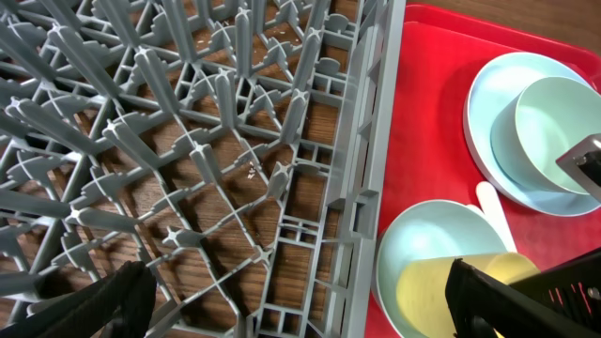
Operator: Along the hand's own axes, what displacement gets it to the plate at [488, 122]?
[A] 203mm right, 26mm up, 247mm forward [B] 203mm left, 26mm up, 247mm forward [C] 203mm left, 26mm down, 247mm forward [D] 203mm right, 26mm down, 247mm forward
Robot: [D]
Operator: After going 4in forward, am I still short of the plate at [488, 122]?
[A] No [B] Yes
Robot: [B]
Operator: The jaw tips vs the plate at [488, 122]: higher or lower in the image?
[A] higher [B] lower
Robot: [B]
